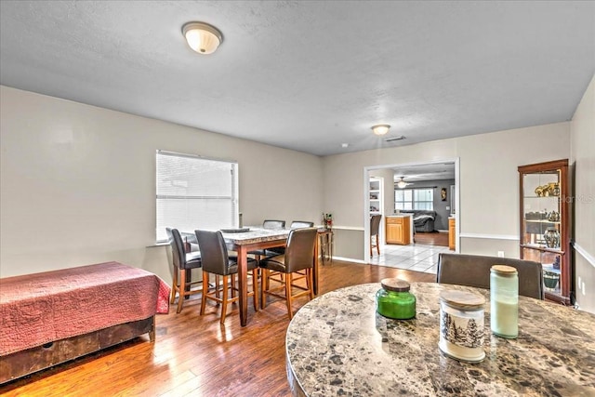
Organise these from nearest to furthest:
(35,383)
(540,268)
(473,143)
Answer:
(540,268)
(35,383)
(473,143)

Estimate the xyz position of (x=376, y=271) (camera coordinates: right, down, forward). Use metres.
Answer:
(1.40, 1.30, 5.05)

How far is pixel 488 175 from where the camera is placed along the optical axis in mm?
4301

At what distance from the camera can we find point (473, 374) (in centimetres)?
72

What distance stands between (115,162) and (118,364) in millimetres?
2094

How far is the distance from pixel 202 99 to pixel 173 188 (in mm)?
1403

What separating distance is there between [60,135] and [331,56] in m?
2.76

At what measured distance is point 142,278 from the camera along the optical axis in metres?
2.47

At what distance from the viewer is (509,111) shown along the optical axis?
3.27 meters

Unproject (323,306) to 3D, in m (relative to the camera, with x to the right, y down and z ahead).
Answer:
(0.11, 0.46, 1.21)

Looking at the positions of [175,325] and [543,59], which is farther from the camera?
[175,325]

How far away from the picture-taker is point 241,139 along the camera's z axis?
4.57 metres

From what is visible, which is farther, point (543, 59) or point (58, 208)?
point (58, 208)

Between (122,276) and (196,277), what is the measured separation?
1460mm

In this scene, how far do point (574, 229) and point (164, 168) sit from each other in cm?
500

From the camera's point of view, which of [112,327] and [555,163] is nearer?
[112,327]

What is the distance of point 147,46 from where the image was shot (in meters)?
1.89

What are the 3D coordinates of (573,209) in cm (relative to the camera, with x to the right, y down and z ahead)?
(328, 13, 338)

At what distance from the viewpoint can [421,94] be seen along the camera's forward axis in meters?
2.75

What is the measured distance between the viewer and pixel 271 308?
330cm

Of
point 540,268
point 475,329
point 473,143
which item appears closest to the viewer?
point 475,329

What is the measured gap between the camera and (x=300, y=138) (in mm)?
4609

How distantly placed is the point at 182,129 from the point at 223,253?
1966 mm
